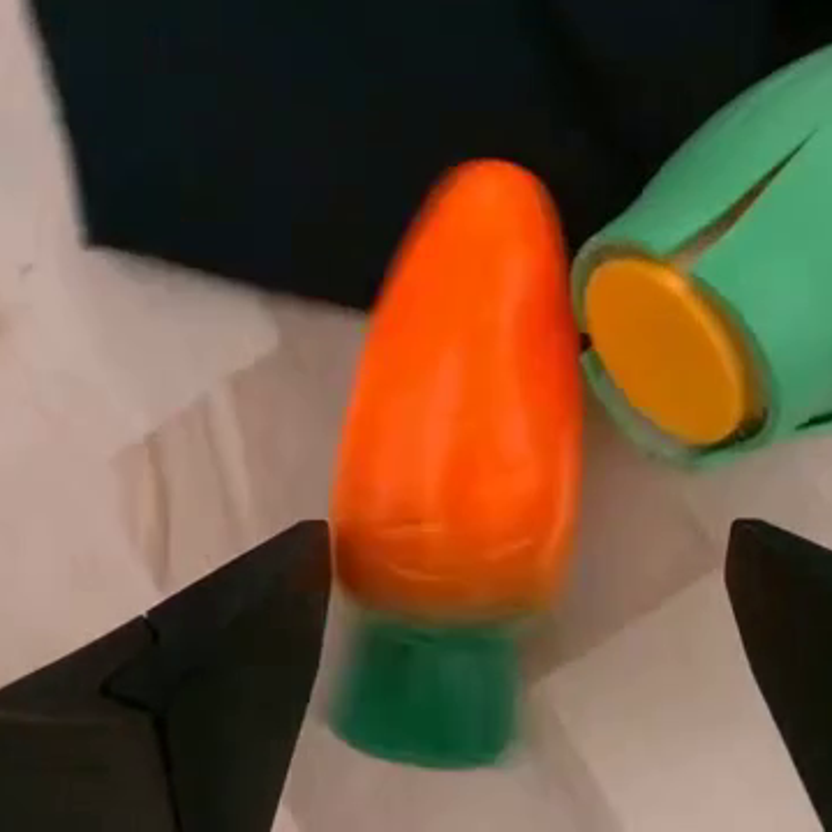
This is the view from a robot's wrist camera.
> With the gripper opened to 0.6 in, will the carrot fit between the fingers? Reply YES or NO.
NO
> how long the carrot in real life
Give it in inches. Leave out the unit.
3.6
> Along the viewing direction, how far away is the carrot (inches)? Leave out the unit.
4.1
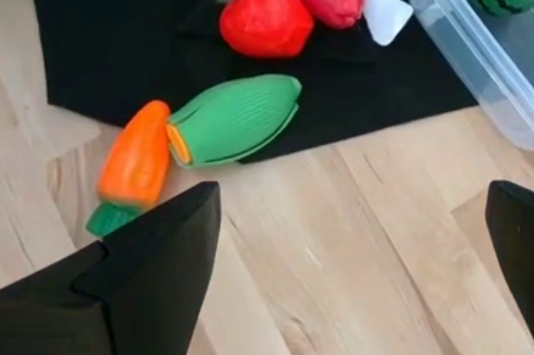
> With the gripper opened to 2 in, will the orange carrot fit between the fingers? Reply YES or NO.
YES
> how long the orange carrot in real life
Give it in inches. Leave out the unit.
2.6
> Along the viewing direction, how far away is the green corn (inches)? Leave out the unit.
11.0
